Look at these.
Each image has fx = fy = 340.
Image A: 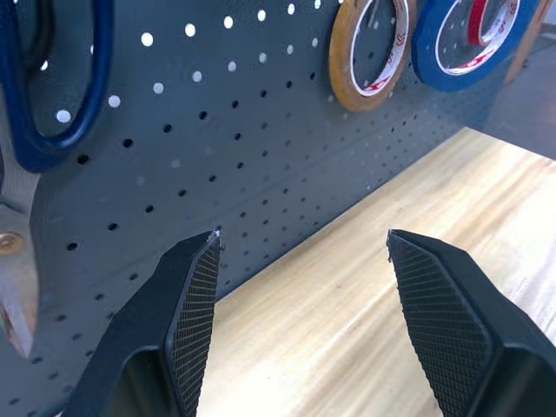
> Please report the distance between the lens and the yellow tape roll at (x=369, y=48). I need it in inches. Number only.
10.7
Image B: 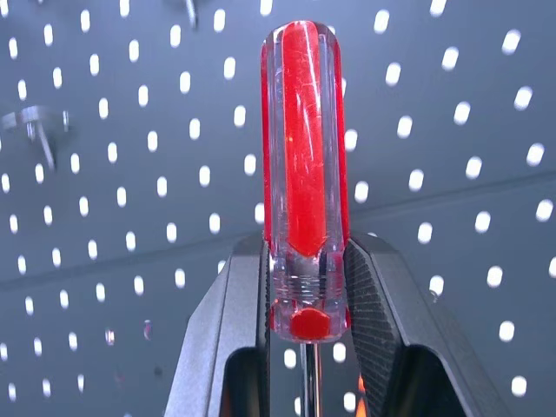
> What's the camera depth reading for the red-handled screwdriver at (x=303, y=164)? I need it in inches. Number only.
3.6
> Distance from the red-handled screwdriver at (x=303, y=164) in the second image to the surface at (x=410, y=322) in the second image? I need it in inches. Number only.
1.9
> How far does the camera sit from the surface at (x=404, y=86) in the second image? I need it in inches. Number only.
5.7
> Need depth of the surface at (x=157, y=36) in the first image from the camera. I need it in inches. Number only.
6.2
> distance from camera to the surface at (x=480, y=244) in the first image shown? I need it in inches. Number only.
14.6
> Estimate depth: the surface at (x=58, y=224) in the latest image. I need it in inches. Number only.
6.8
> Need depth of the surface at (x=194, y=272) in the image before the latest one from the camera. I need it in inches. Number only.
3.1
